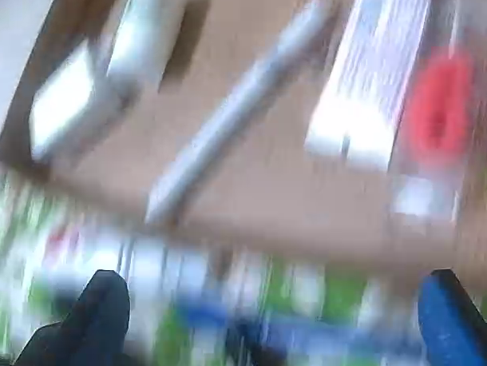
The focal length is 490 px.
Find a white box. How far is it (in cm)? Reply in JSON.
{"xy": [74, 100], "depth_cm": 25.7}
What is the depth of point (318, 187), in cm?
19.5
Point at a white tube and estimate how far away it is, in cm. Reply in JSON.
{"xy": [382, 44], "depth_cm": 19.0}
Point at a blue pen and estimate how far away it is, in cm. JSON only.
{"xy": [306, 328], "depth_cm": 18.1}
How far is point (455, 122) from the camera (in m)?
0.168
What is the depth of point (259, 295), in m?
0.195
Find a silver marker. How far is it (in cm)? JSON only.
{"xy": [242, 108], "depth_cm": 22.5}
